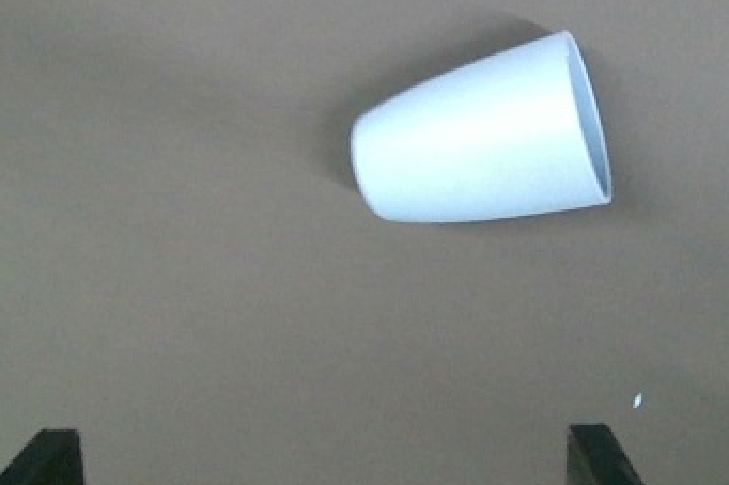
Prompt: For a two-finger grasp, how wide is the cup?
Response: 6.9 cm

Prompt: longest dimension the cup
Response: 11.8 cm

